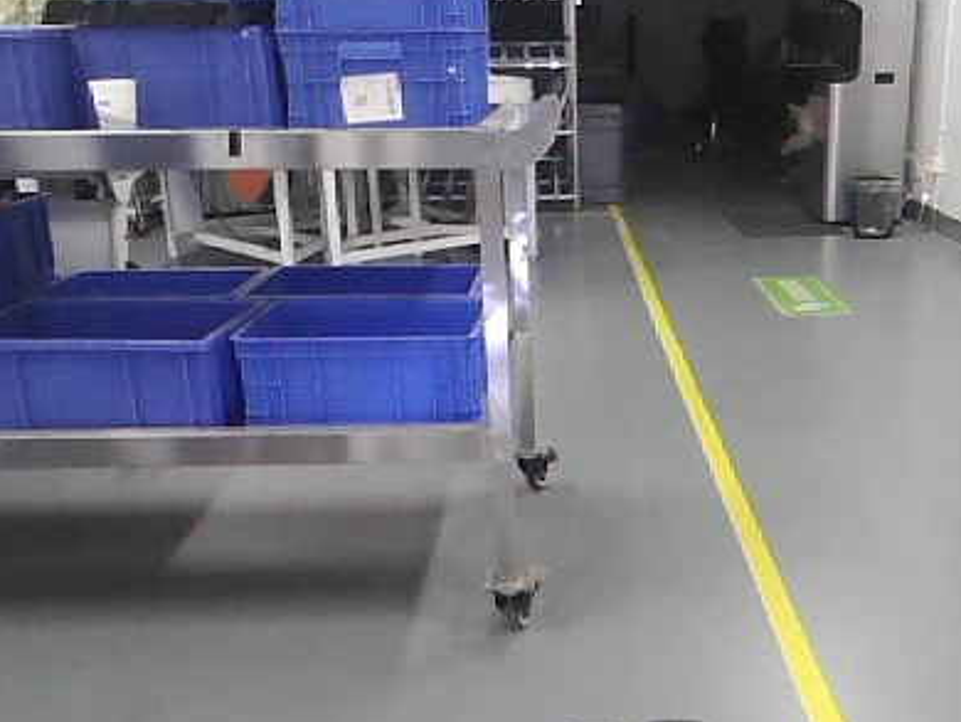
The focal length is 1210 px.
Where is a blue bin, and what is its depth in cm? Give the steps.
Location: (326, 361)
Opposite edges: (240, 361), (484, 361)
Apparent size = 484 - 240 = 244 px
Physical size ~ 36.4 cm
Distance = focal length * physical size / apparent size = 1210 * 36.4 / 244 = 180.5 cm
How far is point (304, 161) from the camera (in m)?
1.939
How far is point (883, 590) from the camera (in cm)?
226.2
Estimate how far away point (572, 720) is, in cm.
180.0
